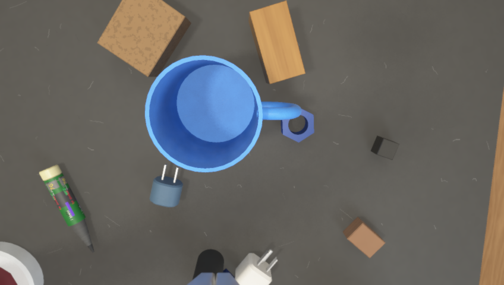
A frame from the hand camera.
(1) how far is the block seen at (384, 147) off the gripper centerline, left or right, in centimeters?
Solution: right by 15.3 centimeters
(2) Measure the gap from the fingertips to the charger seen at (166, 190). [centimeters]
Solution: 23.3 centimeters
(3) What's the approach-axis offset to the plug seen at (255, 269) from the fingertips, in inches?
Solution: 8.5 inches
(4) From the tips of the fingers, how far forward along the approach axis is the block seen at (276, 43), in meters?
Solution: 0.192 meters
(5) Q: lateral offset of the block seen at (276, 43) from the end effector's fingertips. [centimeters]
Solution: right by 3.6 centimeters
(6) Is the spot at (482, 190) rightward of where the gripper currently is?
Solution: yes
